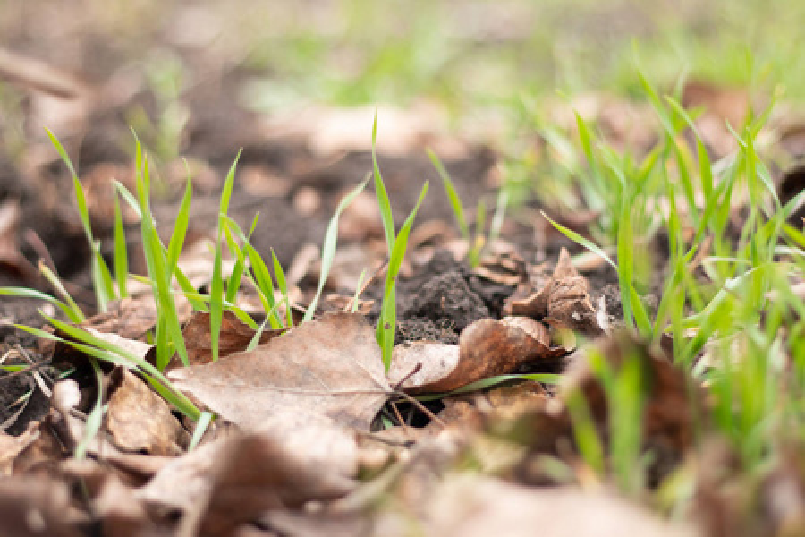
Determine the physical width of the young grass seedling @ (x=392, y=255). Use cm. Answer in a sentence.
A grasp on the young grass seedling @ (x=392, y=255) requires a jaw opening of about 0.5 cm.

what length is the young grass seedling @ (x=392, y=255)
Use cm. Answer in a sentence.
The overall length of the young grass seedling @ (x=392, y=255) works out to 7.2 cm.

